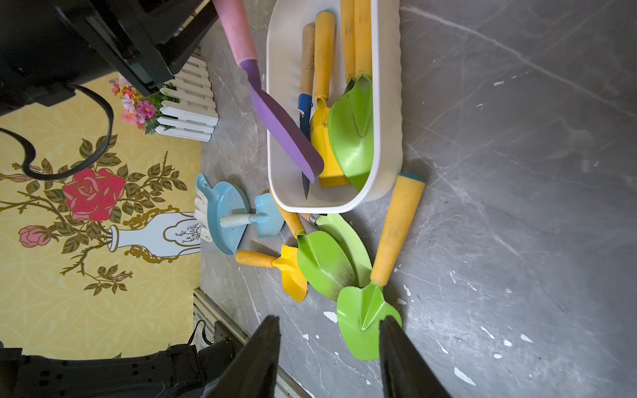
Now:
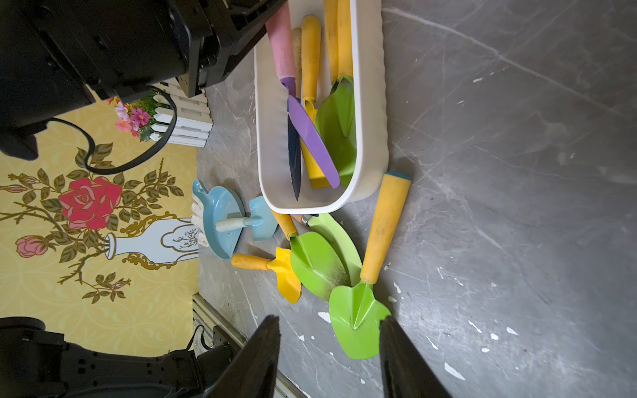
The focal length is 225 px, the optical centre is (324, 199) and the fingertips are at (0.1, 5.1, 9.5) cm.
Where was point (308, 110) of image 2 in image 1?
[320, 108]
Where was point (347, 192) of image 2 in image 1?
[361, 194]
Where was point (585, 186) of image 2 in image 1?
[609, 195]
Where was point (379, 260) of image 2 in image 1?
[390, 262]
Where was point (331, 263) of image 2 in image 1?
[340, 263]
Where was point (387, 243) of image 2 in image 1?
[399, 245]
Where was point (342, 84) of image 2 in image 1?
[359, 83]
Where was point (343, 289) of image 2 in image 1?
[352, 290]
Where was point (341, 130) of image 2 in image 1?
[356, 129]
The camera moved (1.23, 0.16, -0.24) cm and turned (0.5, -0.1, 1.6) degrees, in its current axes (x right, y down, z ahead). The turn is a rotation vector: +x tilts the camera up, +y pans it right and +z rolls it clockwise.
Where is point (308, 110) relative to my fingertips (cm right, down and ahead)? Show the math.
Match in image 1: (320, 108)
Lens distortion: small
Without the rotation = (320, 108) rotated by (-0.5, 0.1, -1.6) degrees = (318, 110)
Parallax in x = 318 - 308 = 10 px
Pixels from centre = 318 - 324 = -6 px
Depth = (focal length * move right - pixels from centre * move ahead) / parallax = (225 * 1.23 - (-6) * (-0.24)) / 10 = (276.75 - 1.44) / 10 = 275.31 / 10 = 27.5 cm
Right of the camera ≈ -2.1 cm
Down from the camera ≈ -10.3 cm
Offset = (right, down, depth) - fingertips = (-2.1, -10.3, 27.5) - (0.1, 5.1, 9.5) = (-2.2, -15.4, 18.0) cm
Between the fingers? no
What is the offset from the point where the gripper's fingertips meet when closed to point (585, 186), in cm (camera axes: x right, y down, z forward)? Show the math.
Match in image 1: (609, 195)
Lens distortion: small
Without the rotation = (609, 195) rotated by (-0.5, 0.1, -1.6) degrees = (610, 189)
Parallax in x = 610 - 585 = 25 px
Pixels from centre = 610 - 324 = 286 px
Depth = (focal length * move right - pixels from centre * move ahead) / parallax = (225 * 1.23 - 286 * (-0.24)) / 25 = (276.75 - (-68.64)) / 25 = 345.39 / 25 = 13.8 cm
Right of the camera = (x - centre x) * depth / focal length = (585 - 324) * 13.8 / 225 = 16.0 cm
Down from the camera = (y - centre y) * depth / focal length = (186 - 199) * 13.8 / 225 = -0.8 cm
Offset = (right, down, depth) - fingertips = (16.0, -0.8, 13.8) - (0.1, 5.1, 9.5) = (15.9, -5.9, 4.3) cm
Between the fingers? no
